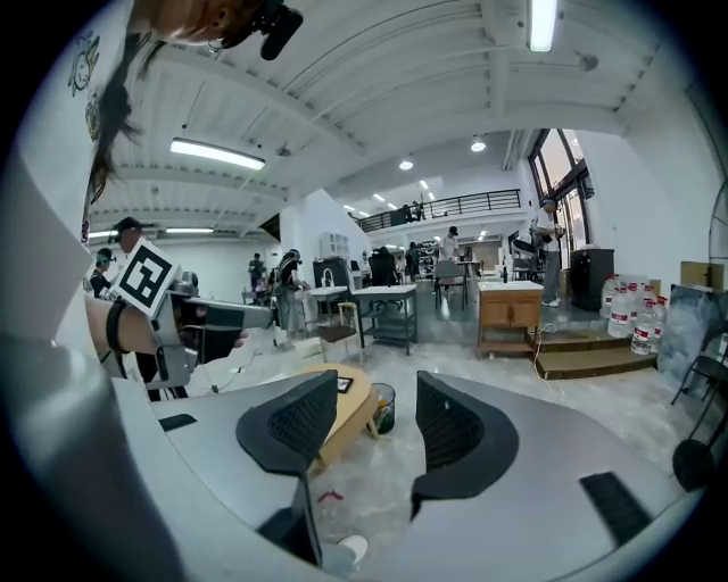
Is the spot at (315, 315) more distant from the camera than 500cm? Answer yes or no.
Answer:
no
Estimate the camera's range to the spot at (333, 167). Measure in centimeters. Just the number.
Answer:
246.0
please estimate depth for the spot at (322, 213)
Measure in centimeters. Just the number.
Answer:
453.9
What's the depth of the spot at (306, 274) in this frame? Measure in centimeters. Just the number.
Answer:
312.9
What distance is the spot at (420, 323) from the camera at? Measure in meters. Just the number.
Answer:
2.252
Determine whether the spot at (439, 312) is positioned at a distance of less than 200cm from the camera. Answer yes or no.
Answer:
no
